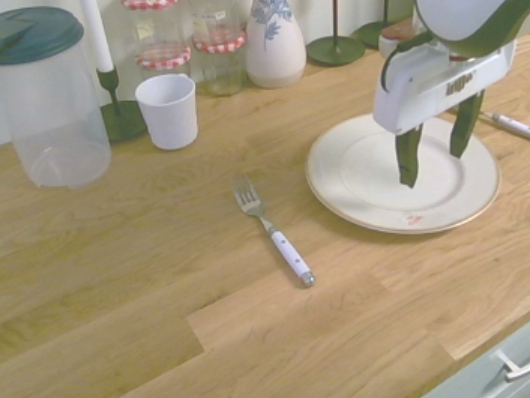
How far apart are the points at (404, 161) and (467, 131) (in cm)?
9.7
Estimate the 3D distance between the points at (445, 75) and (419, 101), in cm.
4.4
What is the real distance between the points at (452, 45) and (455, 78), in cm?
16.5
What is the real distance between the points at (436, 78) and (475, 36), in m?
0.17
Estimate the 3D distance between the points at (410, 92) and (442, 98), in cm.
6.2
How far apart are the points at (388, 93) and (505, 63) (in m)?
0.19
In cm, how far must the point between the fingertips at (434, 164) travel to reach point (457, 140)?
4.4
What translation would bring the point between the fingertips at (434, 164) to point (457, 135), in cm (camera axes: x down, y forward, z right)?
-3.5, 0.8, 3.0
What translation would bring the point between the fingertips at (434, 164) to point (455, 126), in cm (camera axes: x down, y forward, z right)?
-4.6, 0.4, 2.7
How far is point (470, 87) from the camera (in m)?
0.67
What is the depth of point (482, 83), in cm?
68.1
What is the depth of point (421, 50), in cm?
59.2
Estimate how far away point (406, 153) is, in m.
0.68
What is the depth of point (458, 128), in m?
0.73
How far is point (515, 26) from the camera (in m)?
0.44
